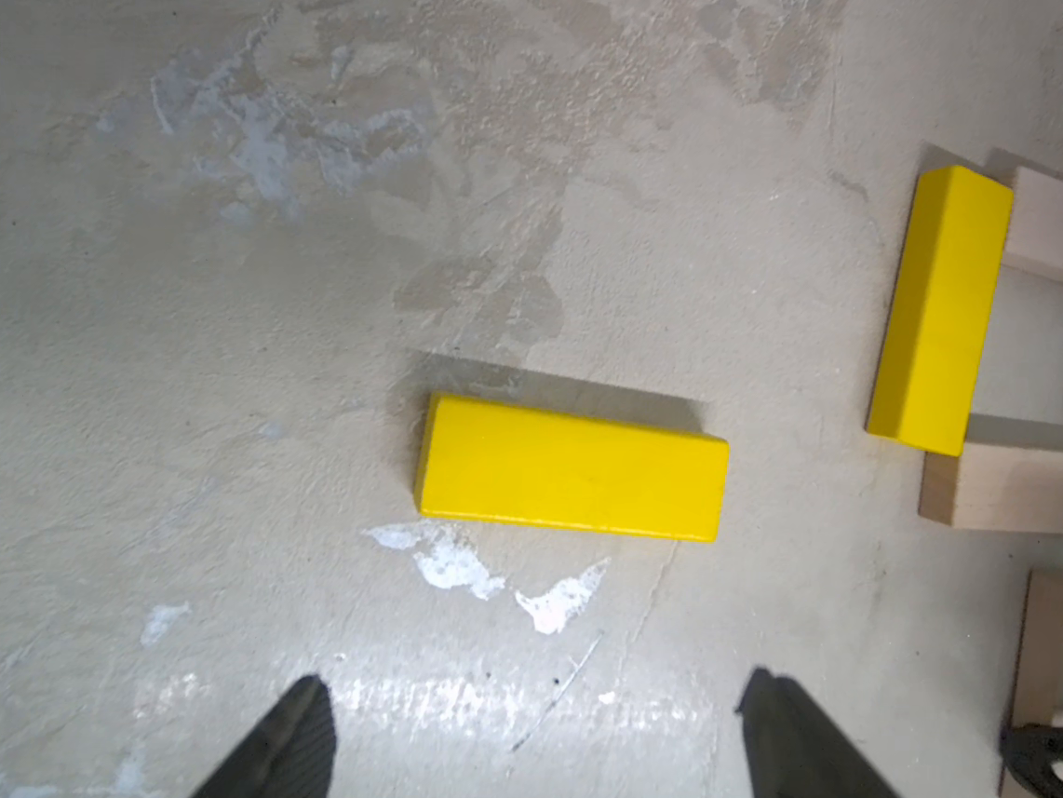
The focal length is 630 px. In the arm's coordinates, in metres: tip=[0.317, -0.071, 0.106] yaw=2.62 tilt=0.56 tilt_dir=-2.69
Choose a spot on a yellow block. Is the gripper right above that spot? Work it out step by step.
Yellow block: at (517, 466)
Spot straight below the gripper: (454, 537)
Error right in the image ≈ 0.014 m
Error up in the image ≈ 0.022 m
Image right, in the arm's axes = (cos(yaw), sin(yaw)) = (cos(2.62), sin(2.62)) = (-0.867, 0.498)
Image up, in the arm's axes = (-sin(yaw), cos(yaw)) = (-0.498, -0.867)
Move = error right · image right + error up · image up = 0.014 · (-0.867, 0.498) + 0.022 · (-0.498, -0.867) = (-0.023, -0.012) m
New position = tip + move = (0.317, -0.071) + (-0.023, -0.012) = (0.294, -0.083) m
Length of the move = √((-0.023)² + (-0.012)²) = 0.026 m
Lined up (within 0.02 m)? 0.026 ≥ 0.02, so no
